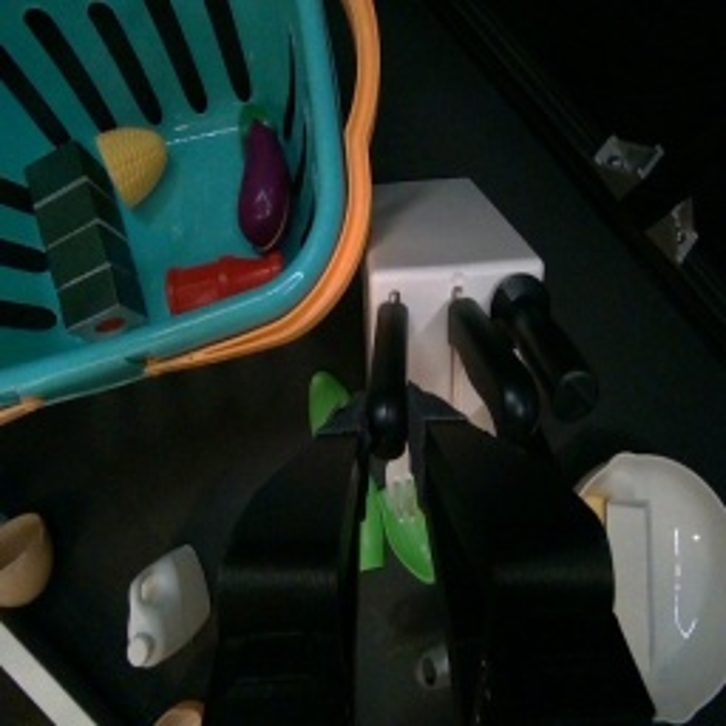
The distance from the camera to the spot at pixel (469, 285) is 17.4 cm.
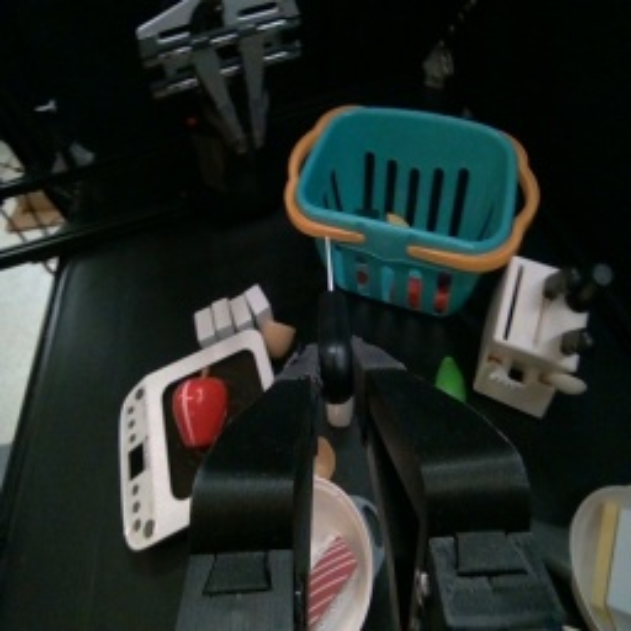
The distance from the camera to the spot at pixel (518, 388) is 39.8 cm.
